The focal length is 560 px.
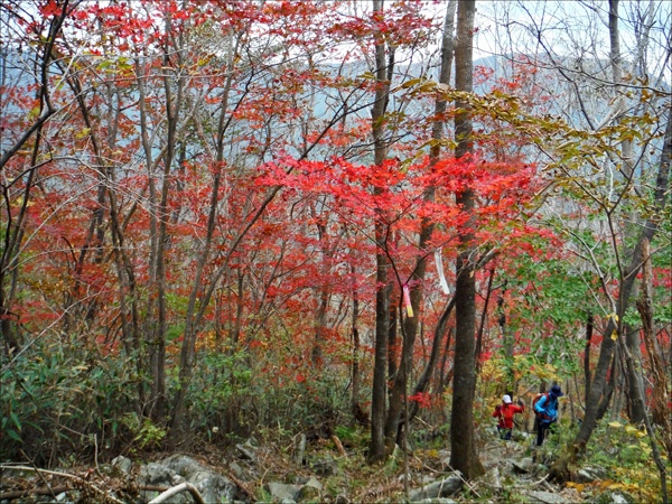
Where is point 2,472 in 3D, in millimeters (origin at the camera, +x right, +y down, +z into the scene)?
(-2698, 1782, 4574)

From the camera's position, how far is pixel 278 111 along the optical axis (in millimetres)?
8219

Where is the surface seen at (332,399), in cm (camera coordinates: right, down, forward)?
(-7, 281, 1079)

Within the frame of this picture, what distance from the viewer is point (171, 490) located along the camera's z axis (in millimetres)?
1878

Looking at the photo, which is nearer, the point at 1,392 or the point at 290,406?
the point at 1,392

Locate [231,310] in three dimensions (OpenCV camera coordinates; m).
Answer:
(-1.94, 1.09, 10.48)

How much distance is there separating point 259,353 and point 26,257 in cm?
402

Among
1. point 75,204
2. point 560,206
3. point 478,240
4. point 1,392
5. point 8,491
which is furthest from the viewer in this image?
point 560,206

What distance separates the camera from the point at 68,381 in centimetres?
595

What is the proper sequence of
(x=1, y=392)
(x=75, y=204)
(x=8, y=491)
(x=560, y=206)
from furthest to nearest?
(x=560, y=206), (x=75, y=204), (x=1, y=392), (x=8, y=491)

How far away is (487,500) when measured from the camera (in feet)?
21.4

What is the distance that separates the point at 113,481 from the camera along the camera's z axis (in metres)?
3.34

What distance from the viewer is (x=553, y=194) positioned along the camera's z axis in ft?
19.7

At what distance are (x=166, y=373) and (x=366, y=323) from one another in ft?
17.2

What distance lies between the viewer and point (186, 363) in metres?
7.62

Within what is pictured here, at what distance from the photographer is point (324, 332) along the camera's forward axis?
1091cm

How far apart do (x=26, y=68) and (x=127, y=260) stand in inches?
131

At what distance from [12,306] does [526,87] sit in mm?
10285

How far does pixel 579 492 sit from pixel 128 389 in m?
5.74

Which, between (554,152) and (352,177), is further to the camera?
(352,177)

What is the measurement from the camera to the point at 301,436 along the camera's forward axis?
912cm

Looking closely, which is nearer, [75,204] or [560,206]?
[75,204]

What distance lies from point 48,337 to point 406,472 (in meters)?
4.51
